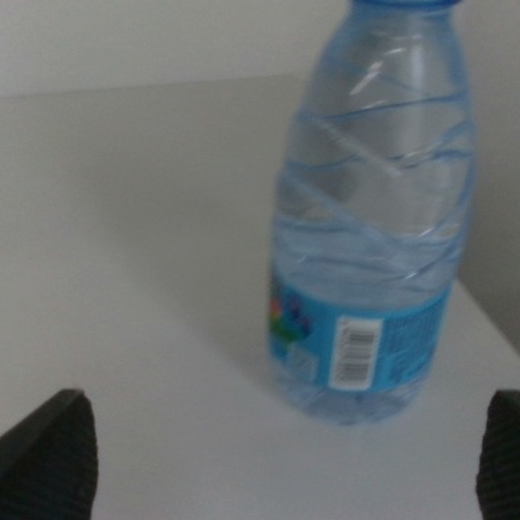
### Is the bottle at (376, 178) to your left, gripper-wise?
no

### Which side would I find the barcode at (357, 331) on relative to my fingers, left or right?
right

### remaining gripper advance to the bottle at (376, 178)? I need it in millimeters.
I'd say 88 millimeters.

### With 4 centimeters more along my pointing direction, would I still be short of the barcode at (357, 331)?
yes

